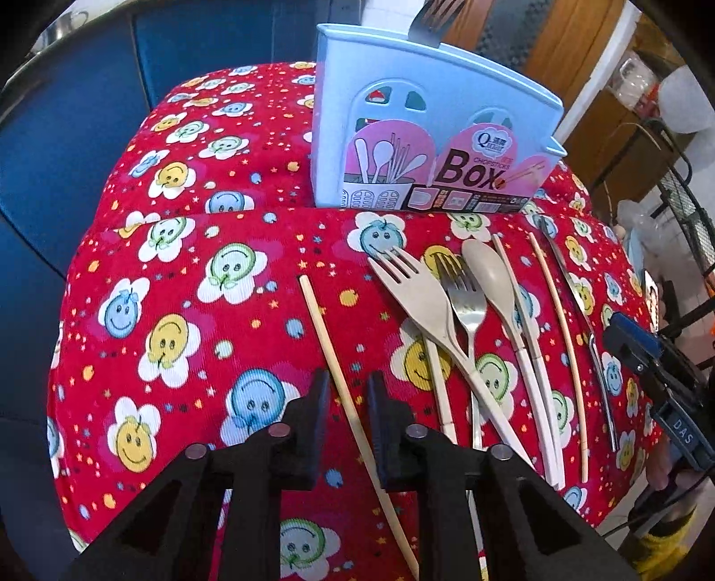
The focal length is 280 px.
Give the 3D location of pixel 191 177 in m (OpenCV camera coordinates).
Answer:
(-0.121, -0.098, 0.168)

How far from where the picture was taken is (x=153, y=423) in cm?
10.2

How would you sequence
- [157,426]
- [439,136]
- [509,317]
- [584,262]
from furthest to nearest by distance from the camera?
[584,262] > [509,317] > [439,136] > [157,426]

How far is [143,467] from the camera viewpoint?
0.090m

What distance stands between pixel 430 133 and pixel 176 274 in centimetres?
16.0

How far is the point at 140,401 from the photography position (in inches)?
4.10

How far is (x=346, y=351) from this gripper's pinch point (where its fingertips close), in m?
0.013

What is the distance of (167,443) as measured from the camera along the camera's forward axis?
100mm

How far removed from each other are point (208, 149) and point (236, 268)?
128 millimetres

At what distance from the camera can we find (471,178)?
15.6 centimetres

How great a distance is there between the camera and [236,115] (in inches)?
7.99

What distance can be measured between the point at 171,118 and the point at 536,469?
1.394 ft

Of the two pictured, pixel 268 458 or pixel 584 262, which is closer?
pixel 268 458

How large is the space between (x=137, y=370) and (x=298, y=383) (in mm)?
88

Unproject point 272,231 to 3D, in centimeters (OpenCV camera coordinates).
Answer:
(-4.6, -4.4, 15.3)

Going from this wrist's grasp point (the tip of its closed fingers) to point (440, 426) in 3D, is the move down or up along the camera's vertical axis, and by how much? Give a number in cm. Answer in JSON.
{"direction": "down", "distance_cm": 2.2}

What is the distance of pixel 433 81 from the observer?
0.095 m

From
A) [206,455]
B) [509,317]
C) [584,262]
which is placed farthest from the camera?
[584,262]

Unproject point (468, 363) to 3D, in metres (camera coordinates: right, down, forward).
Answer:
(0.057, 0.028, 0.125)

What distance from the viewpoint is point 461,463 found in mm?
63

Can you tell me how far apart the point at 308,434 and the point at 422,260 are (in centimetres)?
11.8

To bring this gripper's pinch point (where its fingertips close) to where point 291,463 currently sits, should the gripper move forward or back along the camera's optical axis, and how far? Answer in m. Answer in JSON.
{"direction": "back", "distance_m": 0.062}

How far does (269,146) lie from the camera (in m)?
0.186

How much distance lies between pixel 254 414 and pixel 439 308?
0.334 feet

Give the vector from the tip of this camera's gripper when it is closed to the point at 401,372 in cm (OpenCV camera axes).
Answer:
(2.5, -0.2, 0.0)

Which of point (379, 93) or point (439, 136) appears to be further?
point (439, 136)

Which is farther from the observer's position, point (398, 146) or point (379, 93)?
point (398, 146)
